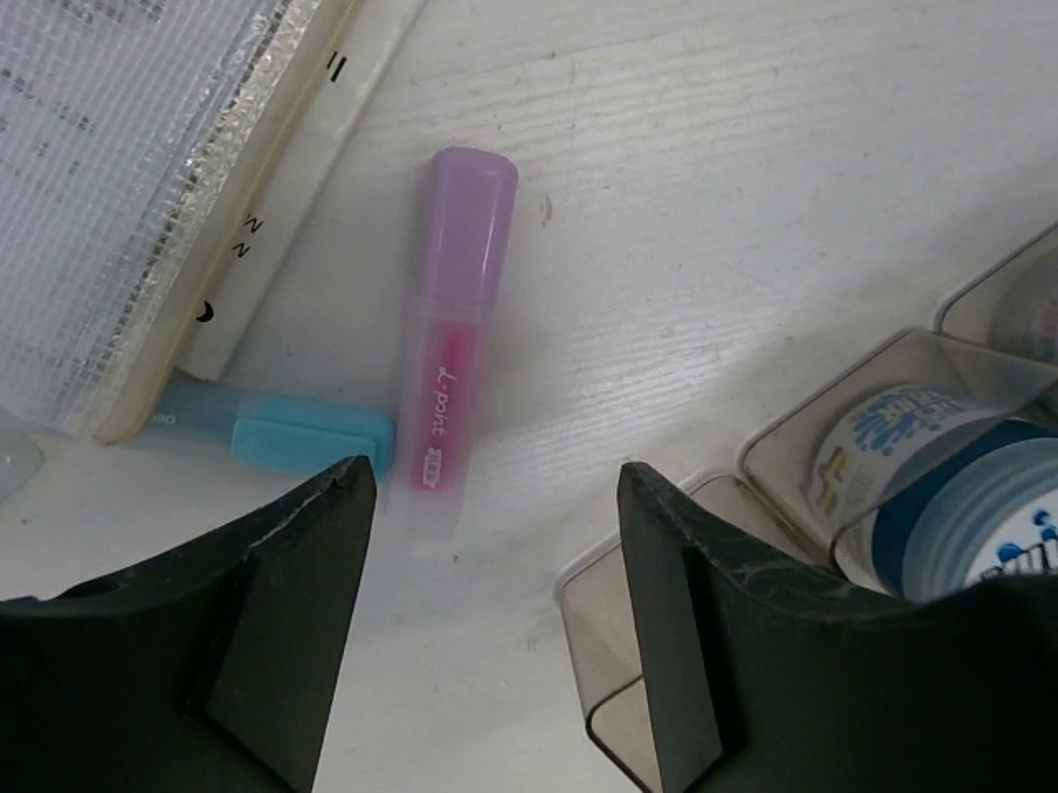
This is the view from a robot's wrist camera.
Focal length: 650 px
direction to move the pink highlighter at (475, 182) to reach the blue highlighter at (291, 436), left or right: left
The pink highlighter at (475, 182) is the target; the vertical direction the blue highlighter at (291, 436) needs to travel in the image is up.
